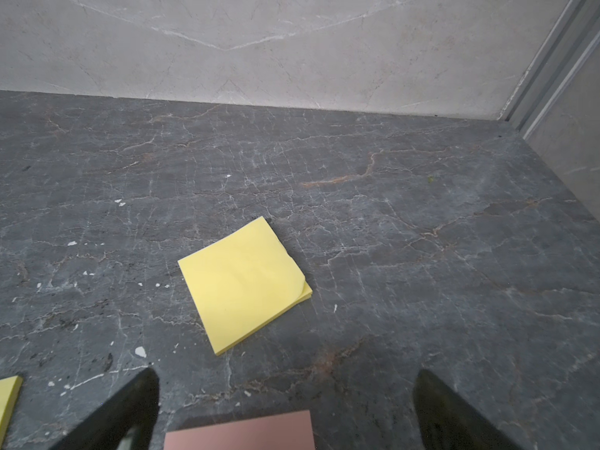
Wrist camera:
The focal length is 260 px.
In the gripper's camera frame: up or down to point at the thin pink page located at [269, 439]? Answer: down
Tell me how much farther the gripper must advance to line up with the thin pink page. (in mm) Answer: 15
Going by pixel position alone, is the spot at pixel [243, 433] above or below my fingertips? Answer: below
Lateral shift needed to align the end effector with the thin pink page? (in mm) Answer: 12 left
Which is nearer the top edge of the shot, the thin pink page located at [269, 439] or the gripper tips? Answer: the gripper tips
